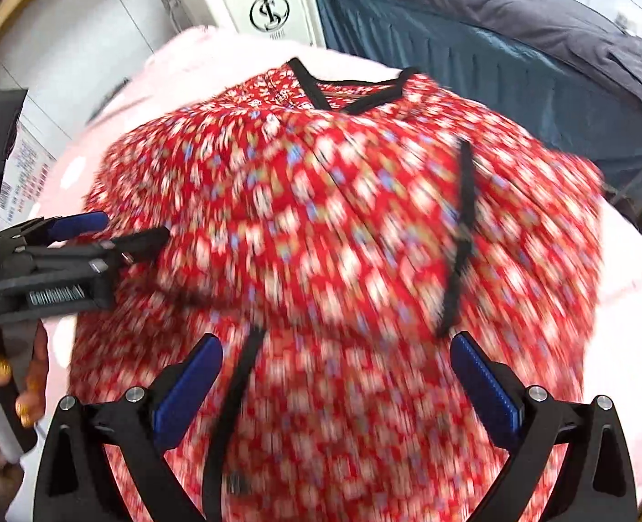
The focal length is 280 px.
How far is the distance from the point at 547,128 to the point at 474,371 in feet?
2.69

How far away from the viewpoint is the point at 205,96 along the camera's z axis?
1.135 feet

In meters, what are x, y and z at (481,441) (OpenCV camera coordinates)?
(0.088, 0.102, 0.115)

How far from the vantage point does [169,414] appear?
2.59 inches

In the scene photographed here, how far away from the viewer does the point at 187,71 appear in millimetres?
402

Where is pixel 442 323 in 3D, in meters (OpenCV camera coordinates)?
(0.065, 0.034, 0.140)

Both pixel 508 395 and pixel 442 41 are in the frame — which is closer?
pixel 508 395

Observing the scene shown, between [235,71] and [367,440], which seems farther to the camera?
[235,71]

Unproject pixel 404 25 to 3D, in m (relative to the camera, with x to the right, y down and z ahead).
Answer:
(0.280, -0.825, 0.693)

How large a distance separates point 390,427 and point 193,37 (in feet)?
2.66

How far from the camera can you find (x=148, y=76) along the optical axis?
0.45 metres

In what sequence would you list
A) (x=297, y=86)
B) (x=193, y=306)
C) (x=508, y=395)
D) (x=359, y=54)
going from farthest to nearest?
(x=359, y=54) > (x=297, y=86) > (x=193, y=306) > (x=508, y=395)

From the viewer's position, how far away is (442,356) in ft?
0.46

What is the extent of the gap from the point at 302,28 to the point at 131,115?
66.9 cm

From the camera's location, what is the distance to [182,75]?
0.40 m

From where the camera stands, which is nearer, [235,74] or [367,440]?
[367,440]

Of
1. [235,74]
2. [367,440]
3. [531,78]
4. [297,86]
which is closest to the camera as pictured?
[367,440]

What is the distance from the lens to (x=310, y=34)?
741mm

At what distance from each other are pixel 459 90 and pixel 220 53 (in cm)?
75.0

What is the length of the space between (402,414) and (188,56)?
2.244ft

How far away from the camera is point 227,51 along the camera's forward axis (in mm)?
402

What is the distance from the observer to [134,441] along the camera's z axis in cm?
4.6

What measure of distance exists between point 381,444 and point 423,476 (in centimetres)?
3.3
